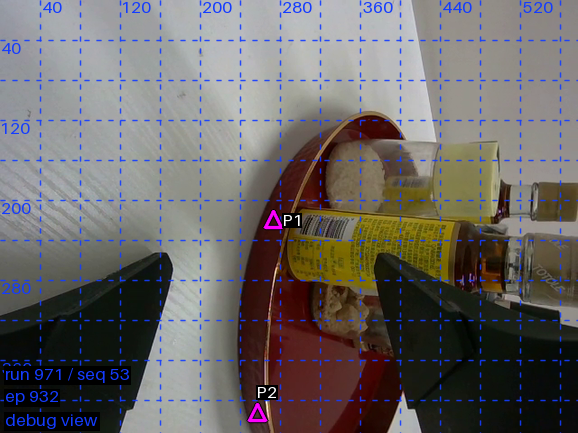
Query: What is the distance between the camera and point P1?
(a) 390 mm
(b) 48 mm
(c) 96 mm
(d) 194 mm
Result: (d) 194 mm
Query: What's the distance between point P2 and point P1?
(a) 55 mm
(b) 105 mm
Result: (b) 105 mm
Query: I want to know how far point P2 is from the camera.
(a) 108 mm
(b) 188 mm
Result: (b) 188 mm
